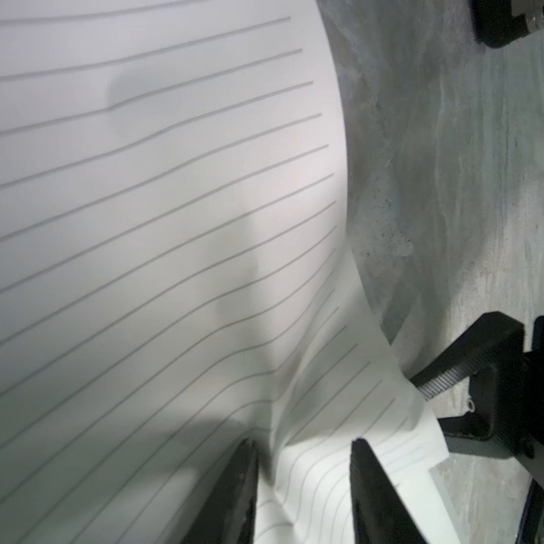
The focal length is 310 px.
fingertip distance (the white lined page @ (106, 211)) - 8.2 centimetres.
